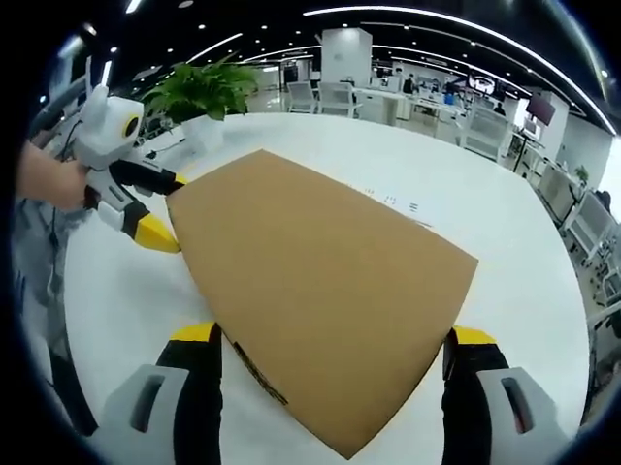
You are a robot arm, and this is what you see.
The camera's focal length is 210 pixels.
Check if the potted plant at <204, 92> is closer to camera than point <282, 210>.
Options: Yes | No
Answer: No
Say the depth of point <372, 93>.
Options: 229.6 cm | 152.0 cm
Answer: 229.6 cm
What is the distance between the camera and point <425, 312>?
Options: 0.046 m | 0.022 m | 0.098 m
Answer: 0.098 m
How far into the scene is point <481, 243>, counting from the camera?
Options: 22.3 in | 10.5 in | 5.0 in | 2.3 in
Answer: 10.5 in
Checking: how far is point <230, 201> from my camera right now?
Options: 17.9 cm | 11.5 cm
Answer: 17.9 cm
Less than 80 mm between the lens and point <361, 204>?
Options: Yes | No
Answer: No
